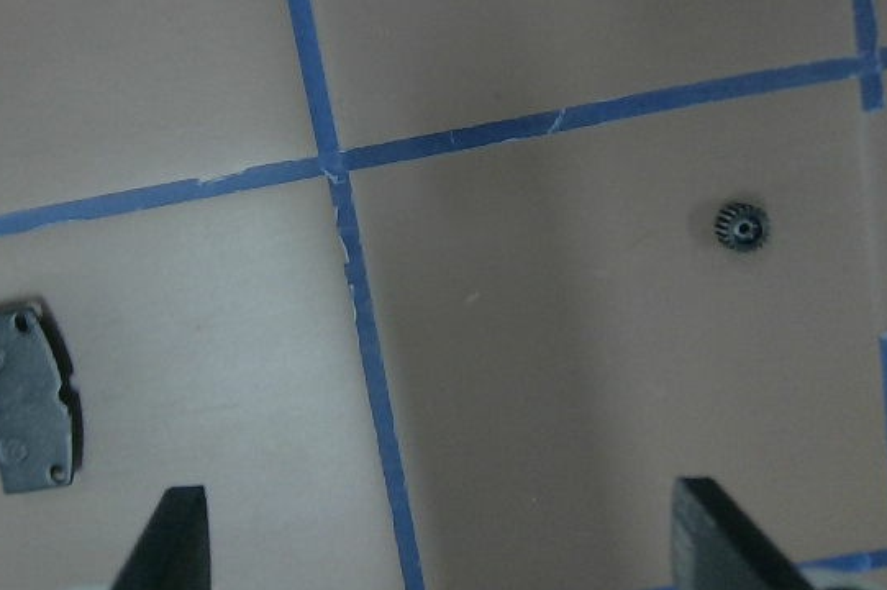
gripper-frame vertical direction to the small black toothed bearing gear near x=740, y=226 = up
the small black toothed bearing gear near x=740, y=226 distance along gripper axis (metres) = 0.19
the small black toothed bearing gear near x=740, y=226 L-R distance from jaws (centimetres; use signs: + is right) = 15
